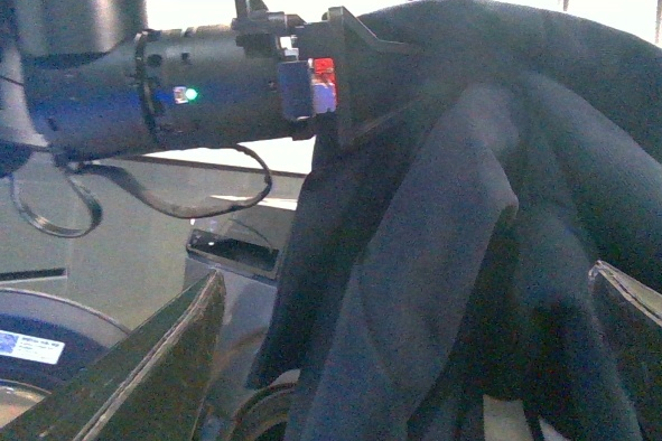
What's the distance between the gripper's fingertips and the clothes at (505, 184)?

68 mm

